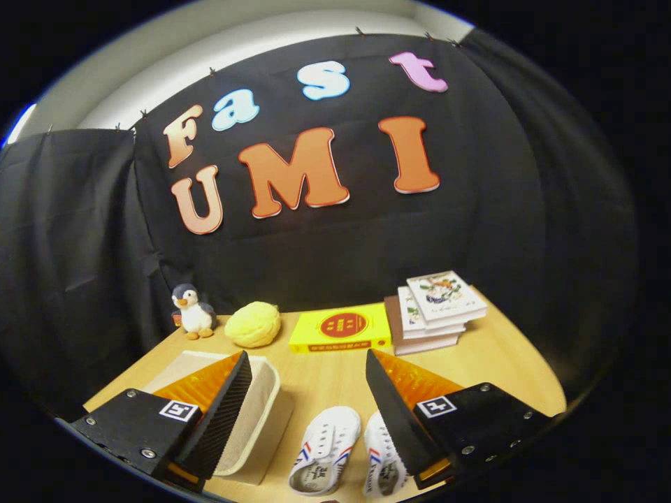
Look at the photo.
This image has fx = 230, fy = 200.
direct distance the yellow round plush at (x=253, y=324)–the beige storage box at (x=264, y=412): 13.9 inches.
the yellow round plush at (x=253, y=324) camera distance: 21.9 inches.
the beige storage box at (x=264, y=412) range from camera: 9.0 inches.
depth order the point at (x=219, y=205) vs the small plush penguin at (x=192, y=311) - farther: The point at (x=219, y=205).
